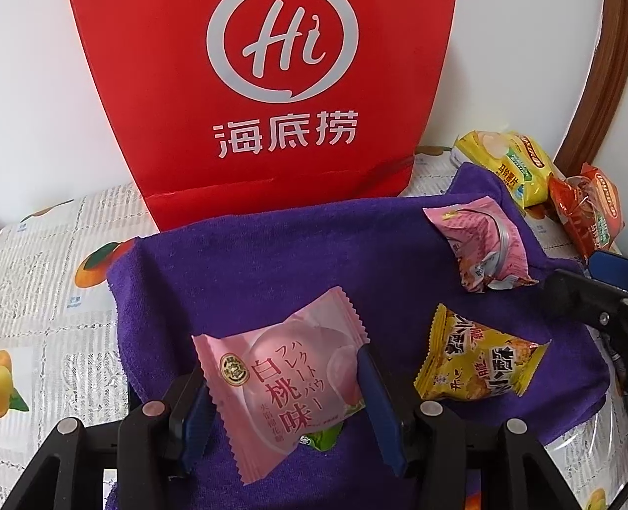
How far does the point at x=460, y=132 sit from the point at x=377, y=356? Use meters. 0.380 m.
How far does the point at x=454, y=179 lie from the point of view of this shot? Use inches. 11.1 in.
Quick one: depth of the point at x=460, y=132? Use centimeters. 36.5 cm.
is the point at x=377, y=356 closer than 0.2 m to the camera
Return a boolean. True
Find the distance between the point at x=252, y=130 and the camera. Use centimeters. 18.0 cm.
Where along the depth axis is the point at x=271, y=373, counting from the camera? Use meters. 0.098 m.
